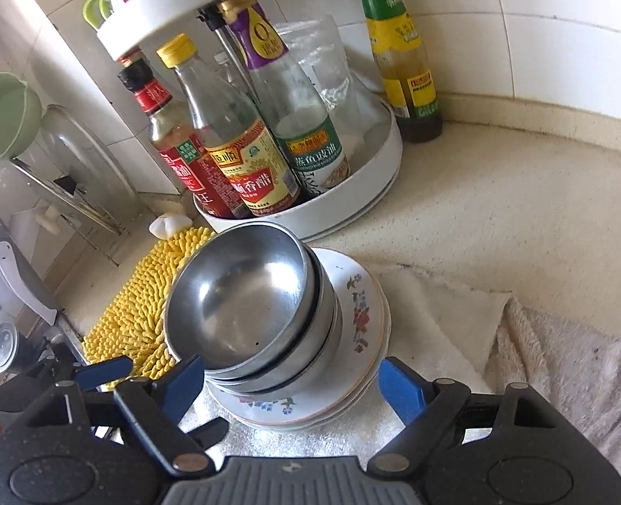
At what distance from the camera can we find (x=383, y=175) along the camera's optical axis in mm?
376

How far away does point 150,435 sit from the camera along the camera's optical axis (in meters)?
0.06

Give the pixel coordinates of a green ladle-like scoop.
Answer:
(0,119)

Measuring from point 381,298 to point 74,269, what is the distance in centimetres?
67.6

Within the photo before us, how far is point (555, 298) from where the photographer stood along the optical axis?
24.1cm

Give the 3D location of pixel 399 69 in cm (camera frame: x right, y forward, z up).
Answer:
(11.1, 36.6, 22.4)

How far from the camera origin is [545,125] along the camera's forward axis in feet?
1.19

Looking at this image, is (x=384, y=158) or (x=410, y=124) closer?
(x=384, y=158)

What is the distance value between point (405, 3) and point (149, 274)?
1.711 feet

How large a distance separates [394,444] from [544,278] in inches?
10.99

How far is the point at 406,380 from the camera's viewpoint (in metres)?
0.10

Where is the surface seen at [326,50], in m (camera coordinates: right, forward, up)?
(0.020, 0.322, 0.218)

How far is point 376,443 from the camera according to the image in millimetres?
222

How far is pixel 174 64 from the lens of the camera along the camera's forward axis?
249 mm

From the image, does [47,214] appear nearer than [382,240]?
No

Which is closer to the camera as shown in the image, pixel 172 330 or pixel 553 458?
pixel 553 458

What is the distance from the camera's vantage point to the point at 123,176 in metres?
0.46

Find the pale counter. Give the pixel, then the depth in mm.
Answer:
(518, 193), 329 mm

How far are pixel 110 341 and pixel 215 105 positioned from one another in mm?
330
